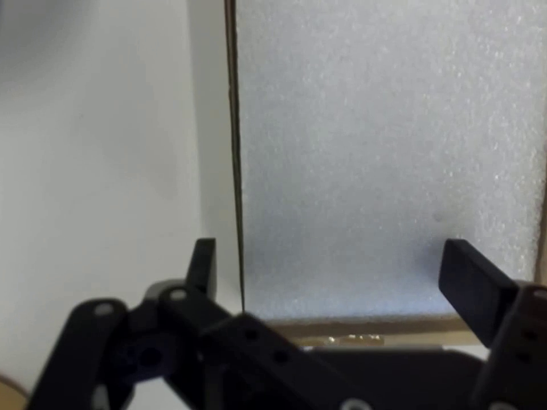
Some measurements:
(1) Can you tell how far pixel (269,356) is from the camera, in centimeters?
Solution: 8.5cm or so.
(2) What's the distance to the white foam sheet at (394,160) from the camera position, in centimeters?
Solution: Approximately 20.3cm.
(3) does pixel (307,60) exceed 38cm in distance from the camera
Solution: no
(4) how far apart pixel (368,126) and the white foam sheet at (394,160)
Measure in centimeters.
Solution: Around 2.1cm.
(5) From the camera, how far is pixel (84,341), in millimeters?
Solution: Its depth is about 92mm.
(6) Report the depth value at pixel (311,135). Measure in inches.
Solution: Close to 7.8in.
